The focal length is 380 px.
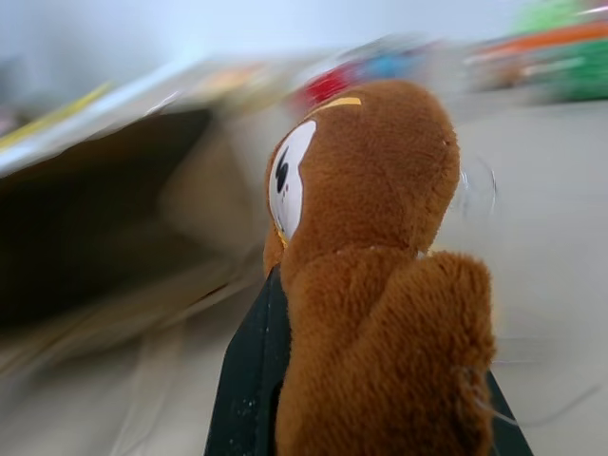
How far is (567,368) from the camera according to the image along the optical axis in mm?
173

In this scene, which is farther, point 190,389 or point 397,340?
point 190,389

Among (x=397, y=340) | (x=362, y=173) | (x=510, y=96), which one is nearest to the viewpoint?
(x=397, y=340)

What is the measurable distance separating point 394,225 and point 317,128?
0.037 meters

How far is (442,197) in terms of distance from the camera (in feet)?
0.279

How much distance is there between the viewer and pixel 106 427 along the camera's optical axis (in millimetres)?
217

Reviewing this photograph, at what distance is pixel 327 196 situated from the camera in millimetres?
81

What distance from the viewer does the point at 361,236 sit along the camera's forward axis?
0.227ft

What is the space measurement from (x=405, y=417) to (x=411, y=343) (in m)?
0.010

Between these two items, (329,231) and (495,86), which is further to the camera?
(495,86)

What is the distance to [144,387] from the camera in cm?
22.9

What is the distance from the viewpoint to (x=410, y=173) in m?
0.082

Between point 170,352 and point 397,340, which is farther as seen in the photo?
point 170,352

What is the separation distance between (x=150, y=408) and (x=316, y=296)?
0.205 m

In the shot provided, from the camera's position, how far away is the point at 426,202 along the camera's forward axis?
0.081 m

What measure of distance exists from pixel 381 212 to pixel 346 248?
0.043 ft

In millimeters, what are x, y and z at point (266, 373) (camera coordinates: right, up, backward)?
(-5, -24, -60)

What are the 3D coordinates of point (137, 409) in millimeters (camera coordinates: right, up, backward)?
(-96, -108, -220)

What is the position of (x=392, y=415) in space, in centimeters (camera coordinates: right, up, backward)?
(1.3, -2.6, -5.1)

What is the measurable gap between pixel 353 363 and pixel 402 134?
0.183 ft

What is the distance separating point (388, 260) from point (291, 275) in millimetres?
19

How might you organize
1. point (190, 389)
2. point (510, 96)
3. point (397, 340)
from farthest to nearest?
point (510, 96), point (190, 389), point (397, 340)

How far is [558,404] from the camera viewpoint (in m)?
0.164
